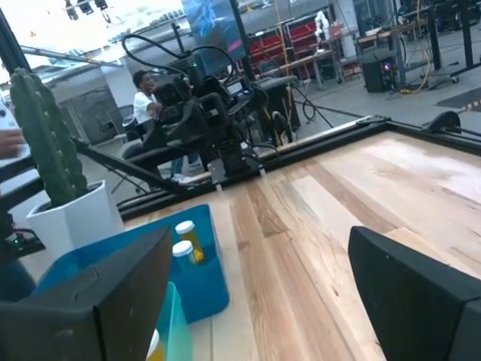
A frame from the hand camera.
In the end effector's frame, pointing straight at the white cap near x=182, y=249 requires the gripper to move down.
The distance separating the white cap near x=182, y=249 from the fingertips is 31.5 cm.
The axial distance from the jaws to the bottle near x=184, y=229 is 31.8 cm.
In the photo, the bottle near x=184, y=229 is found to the left of the gripper.
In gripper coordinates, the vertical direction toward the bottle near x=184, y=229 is down.
